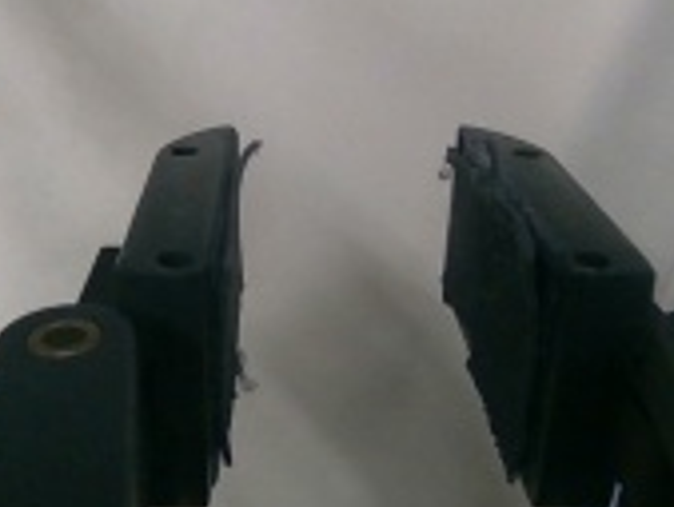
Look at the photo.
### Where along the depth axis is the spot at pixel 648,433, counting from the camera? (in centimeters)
7.6

